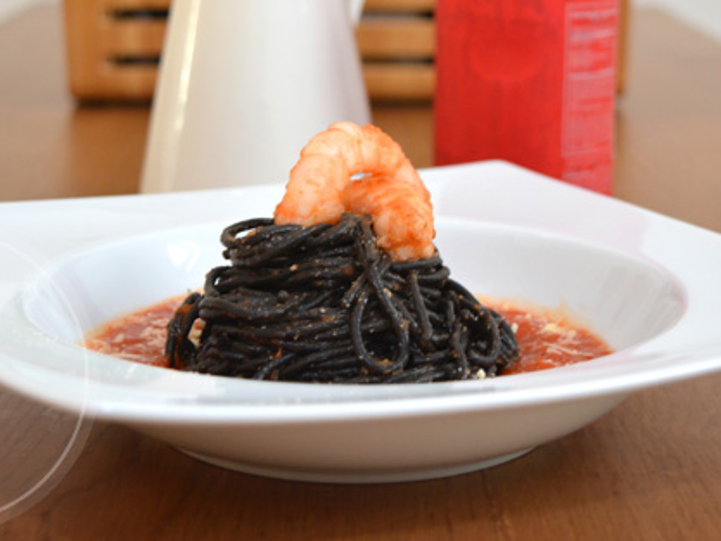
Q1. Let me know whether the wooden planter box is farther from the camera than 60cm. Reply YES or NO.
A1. YES

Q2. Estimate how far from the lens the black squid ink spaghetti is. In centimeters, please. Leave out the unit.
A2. 58.7

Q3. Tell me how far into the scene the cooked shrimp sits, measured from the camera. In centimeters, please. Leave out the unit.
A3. 60.9

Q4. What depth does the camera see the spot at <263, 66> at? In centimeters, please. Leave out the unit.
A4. 79.7

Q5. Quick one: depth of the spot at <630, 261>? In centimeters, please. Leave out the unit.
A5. 62.8

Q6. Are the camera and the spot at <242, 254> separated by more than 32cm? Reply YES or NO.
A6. YES

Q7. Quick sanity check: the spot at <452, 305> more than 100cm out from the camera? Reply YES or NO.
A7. NO

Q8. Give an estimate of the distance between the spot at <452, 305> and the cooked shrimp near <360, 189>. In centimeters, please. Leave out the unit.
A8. 4.8

